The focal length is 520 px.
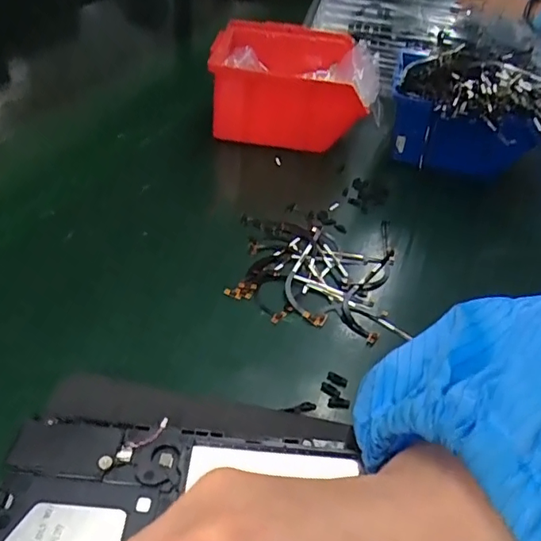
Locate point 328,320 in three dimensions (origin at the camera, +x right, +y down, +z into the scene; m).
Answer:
(0.033, 0.029, 0.299)

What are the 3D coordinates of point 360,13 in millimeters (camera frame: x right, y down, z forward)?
(108, -307, 618)

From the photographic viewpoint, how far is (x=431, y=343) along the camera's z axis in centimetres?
20.3

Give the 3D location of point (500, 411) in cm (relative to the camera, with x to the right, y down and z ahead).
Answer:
(7.1, 4.3, 15.9)

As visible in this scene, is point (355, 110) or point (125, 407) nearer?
point (125, 407)

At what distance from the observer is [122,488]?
0.626 ft

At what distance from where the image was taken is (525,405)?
0.518ft

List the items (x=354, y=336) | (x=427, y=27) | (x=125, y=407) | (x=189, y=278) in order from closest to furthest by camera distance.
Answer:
(x=125, y=407), (x=354, y=336), (x=189, y=278), (x=427, y=27)

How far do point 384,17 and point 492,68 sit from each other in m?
0.239

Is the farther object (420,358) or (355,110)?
(355,110)

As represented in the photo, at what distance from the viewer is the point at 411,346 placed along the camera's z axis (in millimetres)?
208

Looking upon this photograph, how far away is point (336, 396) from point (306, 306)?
0.213 ft

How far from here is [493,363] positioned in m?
0.178

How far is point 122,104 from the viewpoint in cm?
137.6

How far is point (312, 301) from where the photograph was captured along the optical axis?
31.1 centimetres

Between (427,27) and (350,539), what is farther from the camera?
(427,27)

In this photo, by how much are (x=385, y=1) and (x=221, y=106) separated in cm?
30.4

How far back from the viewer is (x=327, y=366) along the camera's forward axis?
0.275m

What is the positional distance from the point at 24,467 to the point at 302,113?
0.321 meters

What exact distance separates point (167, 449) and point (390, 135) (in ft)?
1.057

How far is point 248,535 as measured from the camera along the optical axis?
122 millimetres

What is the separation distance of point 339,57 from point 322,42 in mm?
23

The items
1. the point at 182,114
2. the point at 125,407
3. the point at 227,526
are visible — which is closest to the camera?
the point at 227,526
